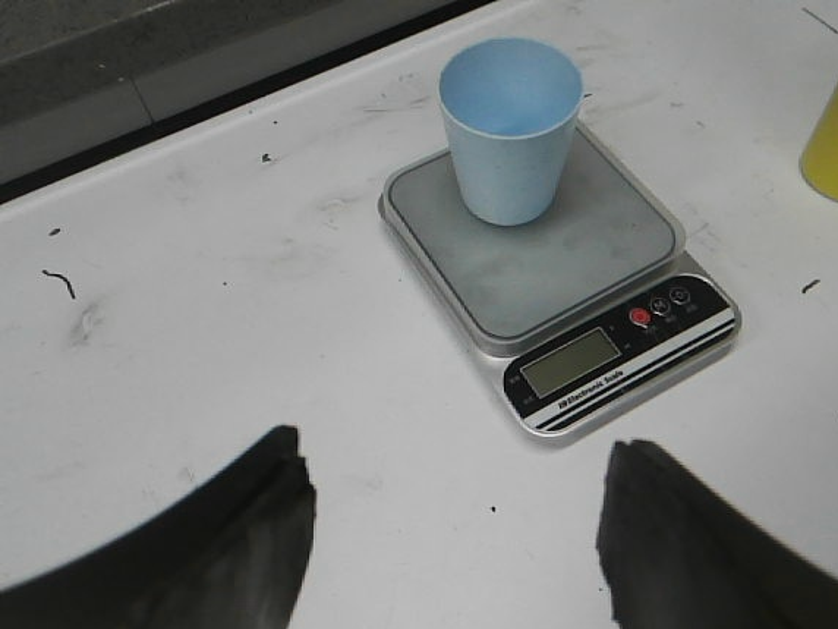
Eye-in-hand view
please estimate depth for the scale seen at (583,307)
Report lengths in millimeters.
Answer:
399 mm
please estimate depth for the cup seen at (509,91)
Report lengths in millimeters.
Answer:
403 mm
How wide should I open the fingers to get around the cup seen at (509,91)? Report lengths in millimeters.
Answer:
65 mm
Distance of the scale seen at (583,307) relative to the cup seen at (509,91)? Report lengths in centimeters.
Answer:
12.8 cm
